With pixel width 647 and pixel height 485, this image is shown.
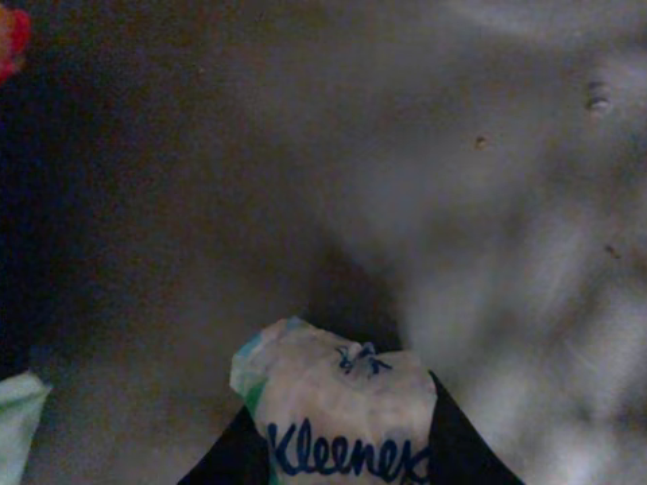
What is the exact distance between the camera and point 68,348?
0.104m

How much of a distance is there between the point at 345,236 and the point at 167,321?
0.045 metres

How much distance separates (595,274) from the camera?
9.0 centimetres

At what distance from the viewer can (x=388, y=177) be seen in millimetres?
92

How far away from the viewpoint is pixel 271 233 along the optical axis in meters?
0.096

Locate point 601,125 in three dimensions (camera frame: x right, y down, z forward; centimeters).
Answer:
(5.8, -2.4, 8.6)

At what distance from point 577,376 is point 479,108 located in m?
0.062

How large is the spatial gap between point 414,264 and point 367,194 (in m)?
0.018

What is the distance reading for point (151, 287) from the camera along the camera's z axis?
3.97 inches

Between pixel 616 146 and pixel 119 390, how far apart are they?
0.402 ft

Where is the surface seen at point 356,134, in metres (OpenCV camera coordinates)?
(0.007, -0.023, 0.092)

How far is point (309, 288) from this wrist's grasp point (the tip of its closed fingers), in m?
0.025

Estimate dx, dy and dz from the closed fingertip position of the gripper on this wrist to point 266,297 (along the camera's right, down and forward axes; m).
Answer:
(-0.018, -0.022, 0.003)

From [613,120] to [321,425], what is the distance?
0.083 metres

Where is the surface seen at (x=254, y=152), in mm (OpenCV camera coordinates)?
(-15, -19, 95)

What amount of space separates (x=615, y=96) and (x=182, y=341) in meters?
0.107

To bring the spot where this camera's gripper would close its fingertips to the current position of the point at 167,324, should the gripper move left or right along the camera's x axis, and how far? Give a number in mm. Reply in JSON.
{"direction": "left", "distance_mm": 41}

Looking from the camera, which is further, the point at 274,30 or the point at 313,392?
the point at 274,30

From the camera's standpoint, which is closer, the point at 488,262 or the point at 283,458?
the point at 283,458

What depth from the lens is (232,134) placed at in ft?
0.311

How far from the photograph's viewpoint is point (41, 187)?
10.0 cm

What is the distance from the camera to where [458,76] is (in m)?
0.088

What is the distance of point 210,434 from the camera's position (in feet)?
0.338
